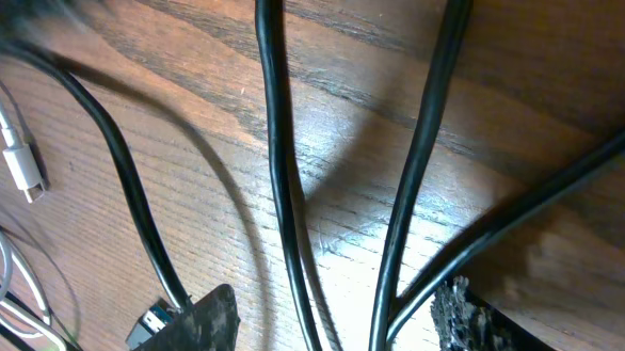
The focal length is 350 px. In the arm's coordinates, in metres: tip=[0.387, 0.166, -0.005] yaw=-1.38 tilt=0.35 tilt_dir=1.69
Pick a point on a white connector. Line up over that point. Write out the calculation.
White connector: at (18, 154)
Going straight down, the gripper lands at: (348, 288)
Error right in the image ≈ -0.140 m
Error up in the image ≈ 0.028 m
Image right, in the arm's axes = (cos(yaw), sin(yaw)) = (cos(-1.38), sin(-1.38)) = (0.190, -0.982)
Image up, in the arm's axes = (-sin(yaw), cos(yaw)) = (0.982, 0.190)
Move = error right · image right + error up · image up = -0.140 · (0.190, -0.982) + 0.028 · (0.982, 0.190) = (0.001, 0.143) m
Target = tip + move = (0.387, 0.166) + (0.001, 0.143) = (0.388, 0.309) m
Distance to move = √(0.001² + 0.143²) = 0.143 m
Lined up before the move (within 0.02 m)? 0.143 ≥ 0.02, so no
